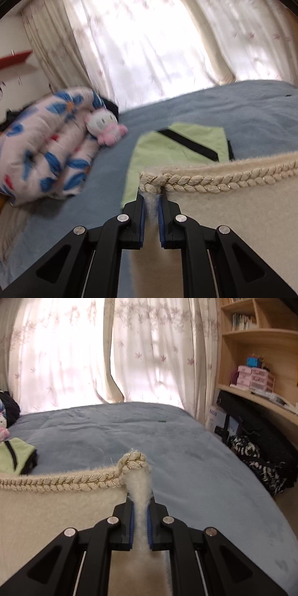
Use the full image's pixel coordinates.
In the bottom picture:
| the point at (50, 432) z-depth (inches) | 23.0 |
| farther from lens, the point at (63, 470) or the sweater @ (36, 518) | point at (63, 470) |
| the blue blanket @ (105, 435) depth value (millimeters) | 583 |
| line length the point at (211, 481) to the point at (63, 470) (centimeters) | 46.5 |
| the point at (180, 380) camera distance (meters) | 1.019 |
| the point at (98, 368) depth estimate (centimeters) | 91.3 |
